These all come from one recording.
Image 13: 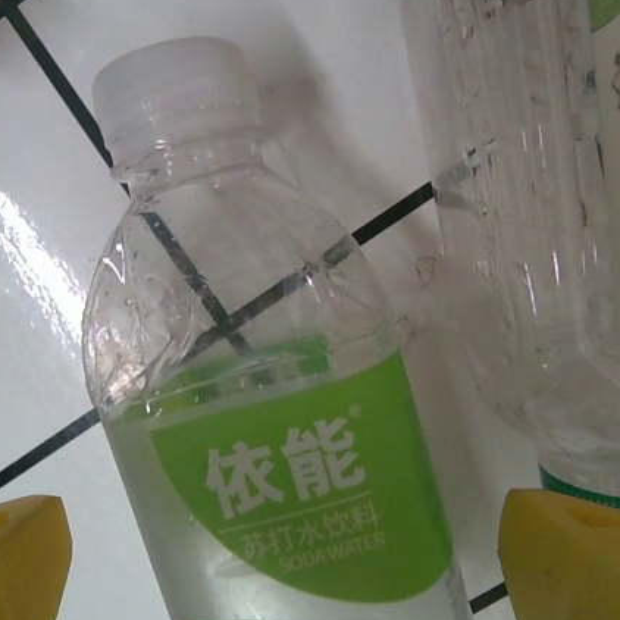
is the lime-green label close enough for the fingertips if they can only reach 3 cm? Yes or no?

Yes

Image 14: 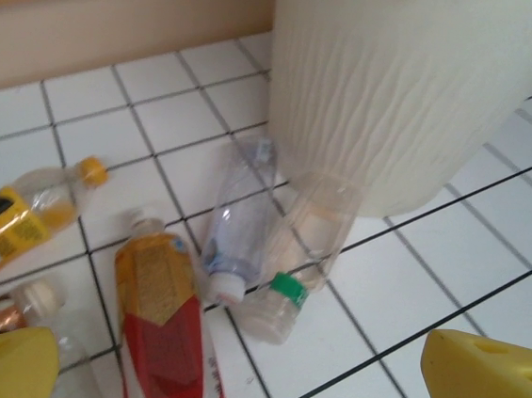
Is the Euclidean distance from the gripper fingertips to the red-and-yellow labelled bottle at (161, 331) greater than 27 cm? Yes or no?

No

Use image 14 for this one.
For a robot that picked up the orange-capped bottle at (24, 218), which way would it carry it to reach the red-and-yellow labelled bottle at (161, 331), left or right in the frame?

Right

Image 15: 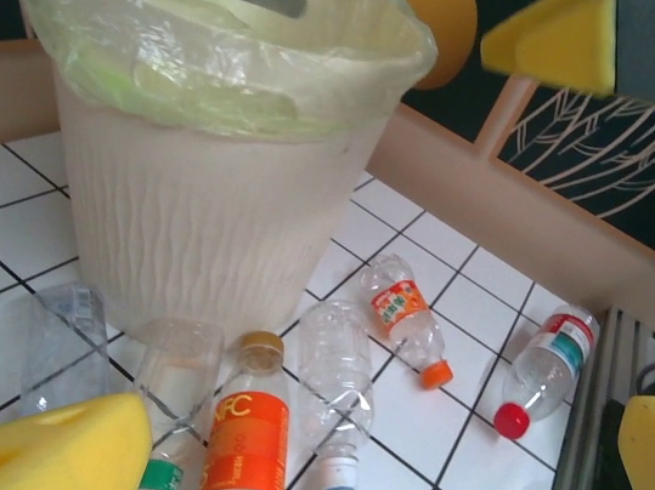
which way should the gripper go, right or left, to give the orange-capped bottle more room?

Right

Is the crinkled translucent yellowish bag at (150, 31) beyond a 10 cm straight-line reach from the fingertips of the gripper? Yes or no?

Yes

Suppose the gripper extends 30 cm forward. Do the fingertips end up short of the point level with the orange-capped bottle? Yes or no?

No

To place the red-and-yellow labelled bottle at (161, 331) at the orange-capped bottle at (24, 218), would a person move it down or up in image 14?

Up

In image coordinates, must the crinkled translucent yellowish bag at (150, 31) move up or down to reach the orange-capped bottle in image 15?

Down

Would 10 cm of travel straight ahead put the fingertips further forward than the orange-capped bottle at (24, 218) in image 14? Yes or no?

No

